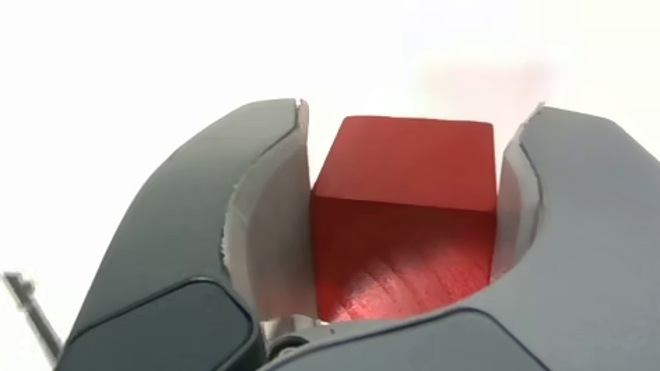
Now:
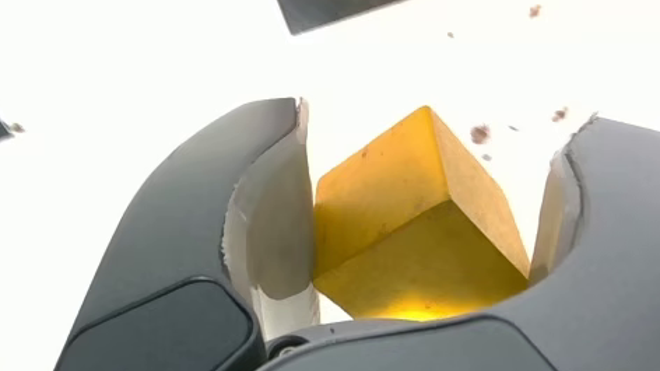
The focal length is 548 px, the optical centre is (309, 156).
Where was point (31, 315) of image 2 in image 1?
out of view
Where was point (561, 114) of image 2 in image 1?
out of view
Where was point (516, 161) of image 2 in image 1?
out of view
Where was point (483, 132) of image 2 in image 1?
out of view
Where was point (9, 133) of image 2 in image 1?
out of view
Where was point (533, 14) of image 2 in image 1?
out of view
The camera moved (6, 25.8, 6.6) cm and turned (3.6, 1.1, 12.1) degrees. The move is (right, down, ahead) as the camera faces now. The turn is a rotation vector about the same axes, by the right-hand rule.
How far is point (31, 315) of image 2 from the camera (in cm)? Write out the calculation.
Same point in image 1: out of view, so can't triangulate
Depth by eye ≈ 38.0 cm
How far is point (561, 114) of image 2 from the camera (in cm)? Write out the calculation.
Same point in image 1: out of view, so can't triangulate
Depth by eye ≈ 27.0 cm
